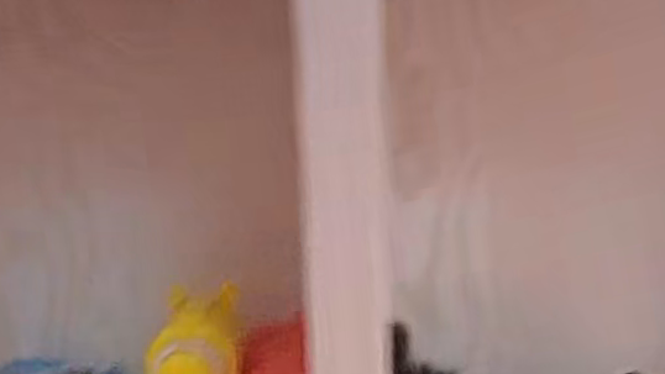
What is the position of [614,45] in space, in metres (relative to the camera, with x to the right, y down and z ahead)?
(0.184, -0.092, 0.588)

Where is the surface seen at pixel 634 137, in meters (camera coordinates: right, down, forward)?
(0.195, -0.030, 0.575)

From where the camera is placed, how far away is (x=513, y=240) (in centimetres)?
58.6

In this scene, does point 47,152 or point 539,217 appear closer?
point 47,152

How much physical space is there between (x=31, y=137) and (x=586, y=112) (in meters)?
0.366

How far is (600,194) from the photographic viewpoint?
1.890 ft

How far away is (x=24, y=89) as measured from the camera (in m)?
0.444

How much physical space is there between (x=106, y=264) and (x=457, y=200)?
25.8 cm

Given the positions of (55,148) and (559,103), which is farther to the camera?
(559,103)

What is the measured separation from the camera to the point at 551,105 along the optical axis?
0.599 meters

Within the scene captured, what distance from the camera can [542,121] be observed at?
1.966 ft

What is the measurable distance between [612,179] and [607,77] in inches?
2.74

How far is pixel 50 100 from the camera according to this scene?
450 mm

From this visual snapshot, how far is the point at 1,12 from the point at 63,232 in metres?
0.122

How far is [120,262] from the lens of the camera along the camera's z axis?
0.470 meters

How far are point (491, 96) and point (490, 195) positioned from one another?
71 millimetres

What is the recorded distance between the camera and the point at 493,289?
58.1 cm

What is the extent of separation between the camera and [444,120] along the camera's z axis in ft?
2.014

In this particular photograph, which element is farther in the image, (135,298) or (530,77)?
(530,77)

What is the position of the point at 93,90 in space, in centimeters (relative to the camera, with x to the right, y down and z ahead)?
(-13.5, -5.4, 46.0)
